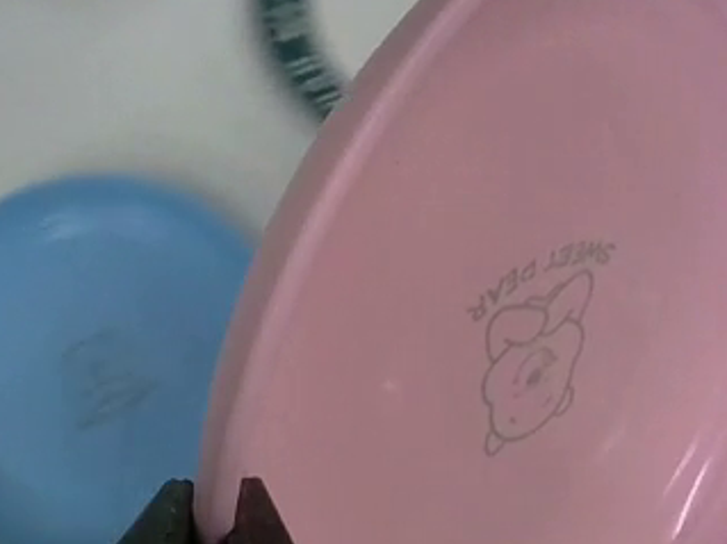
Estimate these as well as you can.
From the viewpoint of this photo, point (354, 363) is 6.4 inches away.
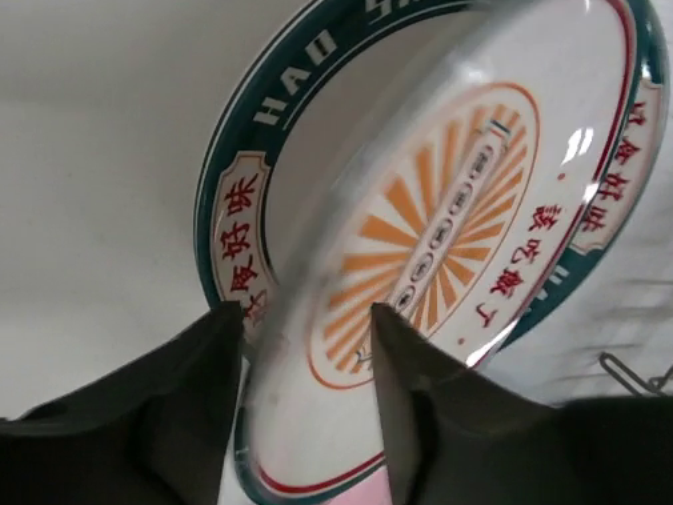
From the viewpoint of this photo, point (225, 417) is 4.5 inches away.
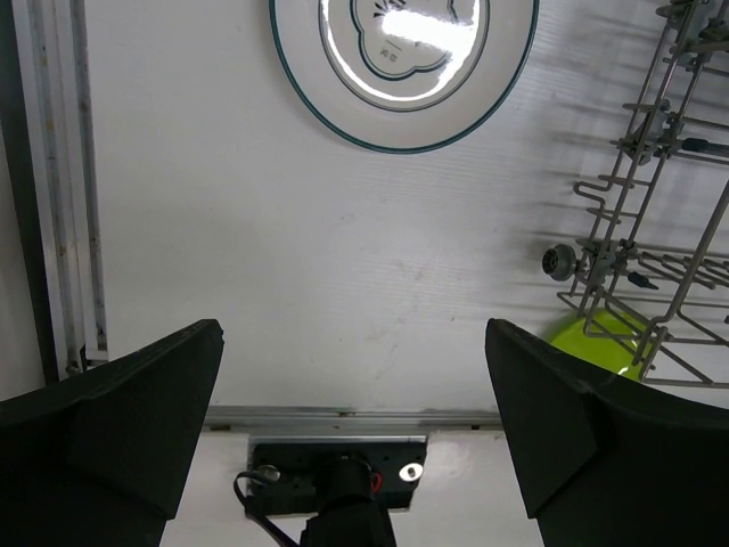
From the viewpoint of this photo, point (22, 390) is 16.6 inches away.
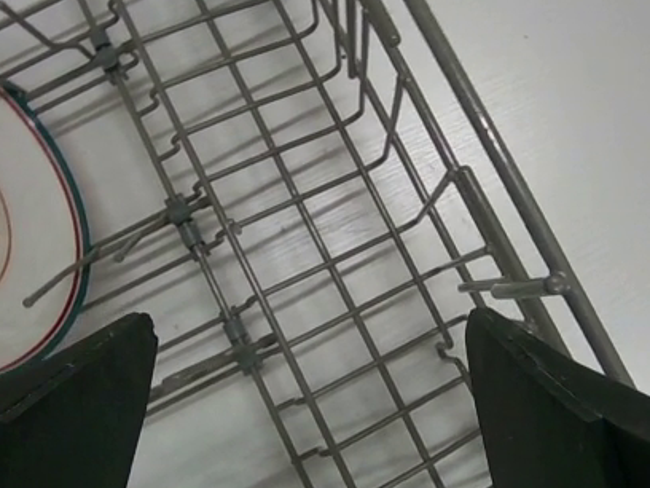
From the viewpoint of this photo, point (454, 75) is 5.9 inches away.
